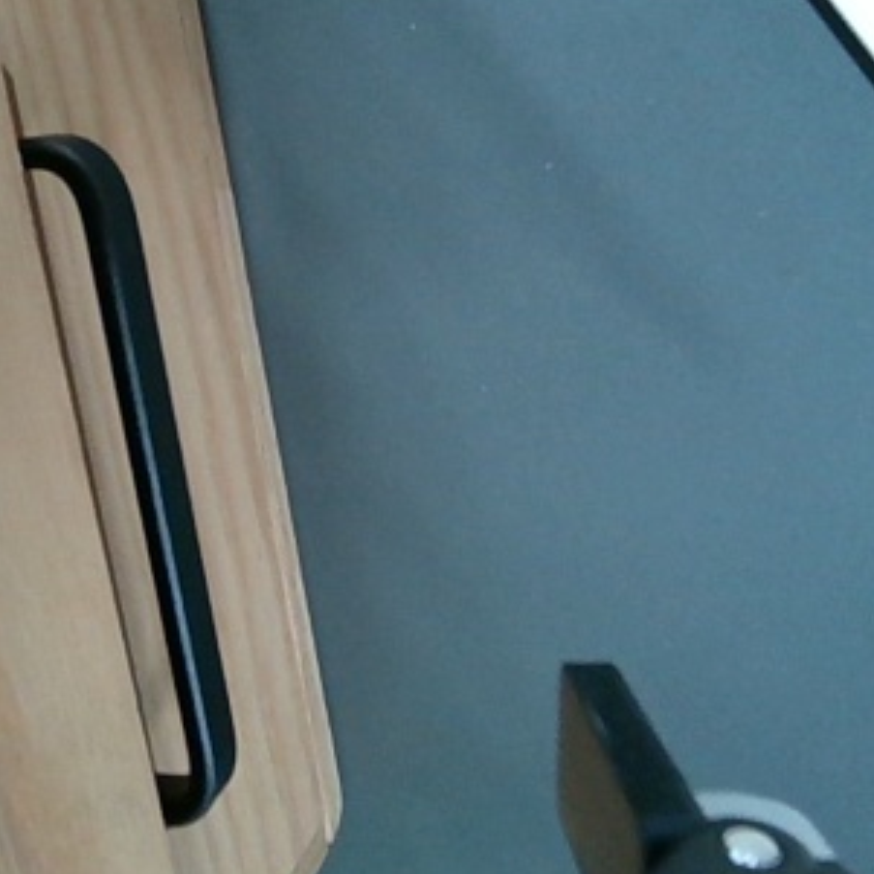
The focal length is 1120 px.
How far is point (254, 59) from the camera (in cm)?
36.5
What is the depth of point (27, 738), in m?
0.21
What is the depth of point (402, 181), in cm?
35.6
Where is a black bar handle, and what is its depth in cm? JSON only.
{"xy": [79, 161], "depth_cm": 24.3}
